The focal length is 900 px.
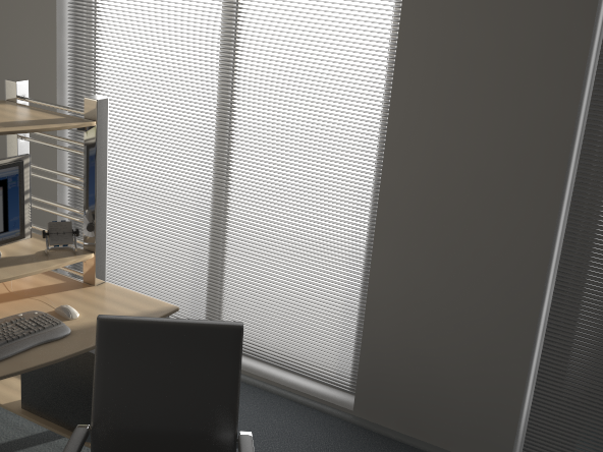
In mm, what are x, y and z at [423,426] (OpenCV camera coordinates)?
(577, 950, 4296)

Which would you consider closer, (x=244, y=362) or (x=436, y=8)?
(x=436, y=8)

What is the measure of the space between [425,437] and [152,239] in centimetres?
183

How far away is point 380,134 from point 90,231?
1.40 meters

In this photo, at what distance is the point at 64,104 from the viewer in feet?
16.6

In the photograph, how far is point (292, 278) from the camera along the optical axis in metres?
4.55

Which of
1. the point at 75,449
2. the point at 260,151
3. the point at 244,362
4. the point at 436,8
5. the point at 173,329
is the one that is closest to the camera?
the point at 75,449

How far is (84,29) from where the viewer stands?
4.96m

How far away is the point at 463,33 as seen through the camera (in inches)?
147

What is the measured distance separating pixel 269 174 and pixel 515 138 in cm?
128

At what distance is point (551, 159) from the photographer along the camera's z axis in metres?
3.69

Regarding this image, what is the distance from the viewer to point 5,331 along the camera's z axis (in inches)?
135

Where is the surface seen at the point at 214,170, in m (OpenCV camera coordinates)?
(-0.45, -0.29, 4.67)

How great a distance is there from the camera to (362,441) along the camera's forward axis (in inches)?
170

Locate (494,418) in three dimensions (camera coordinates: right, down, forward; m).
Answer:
(0.87, 0.87, 4.10)

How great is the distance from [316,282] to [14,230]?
1.49 meters

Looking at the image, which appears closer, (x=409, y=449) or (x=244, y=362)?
(x=409, y=449)

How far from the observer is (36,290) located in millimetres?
3867

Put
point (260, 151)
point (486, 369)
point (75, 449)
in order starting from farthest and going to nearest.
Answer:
point (260, 151) > point (486, 369) > point (75, 449)

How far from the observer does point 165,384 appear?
2.96 metres

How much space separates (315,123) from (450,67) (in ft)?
2.46

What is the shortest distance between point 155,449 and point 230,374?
1.17ft
